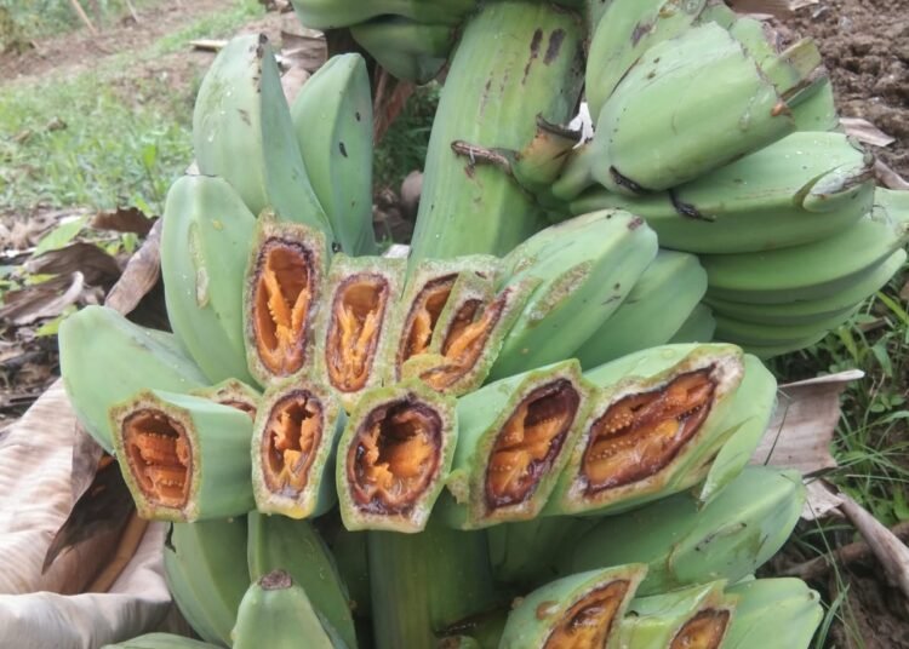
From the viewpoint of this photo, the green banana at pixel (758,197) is 25.3 in away.
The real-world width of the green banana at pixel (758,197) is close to 1.8 in.
